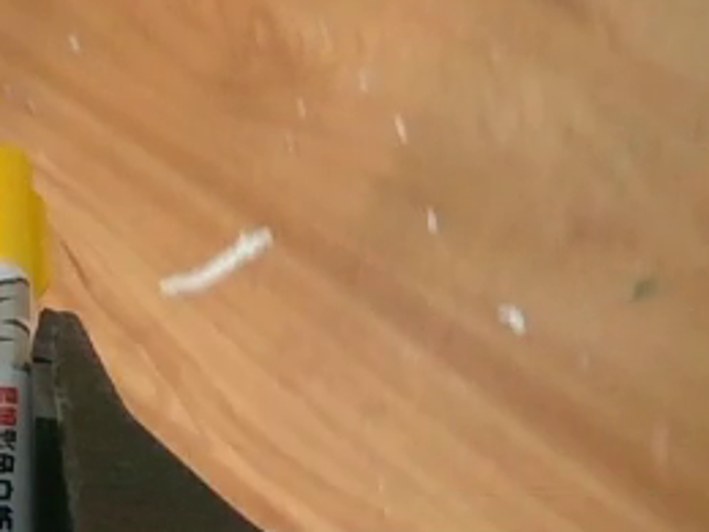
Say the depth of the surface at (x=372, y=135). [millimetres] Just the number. 268
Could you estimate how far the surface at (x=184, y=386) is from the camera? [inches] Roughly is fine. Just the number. 11
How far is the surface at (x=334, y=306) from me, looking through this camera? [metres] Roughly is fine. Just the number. 0.27
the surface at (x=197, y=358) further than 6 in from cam yes
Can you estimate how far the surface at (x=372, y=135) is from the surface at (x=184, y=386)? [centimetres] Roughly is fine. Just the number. 8
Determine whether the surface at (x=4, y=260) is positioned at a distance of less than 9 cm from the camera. no
